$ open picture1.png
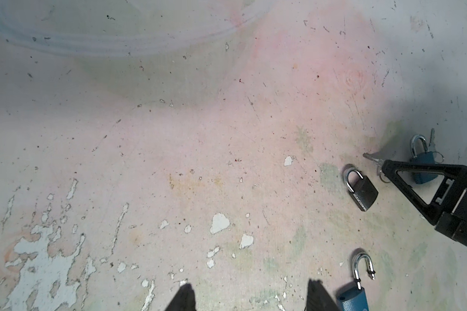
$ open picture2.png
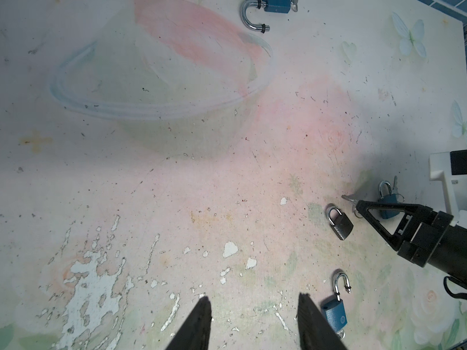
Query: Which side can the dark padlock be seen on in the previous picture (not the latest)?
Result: Right
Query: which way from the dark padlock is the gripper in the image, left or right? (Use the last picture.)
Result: Left
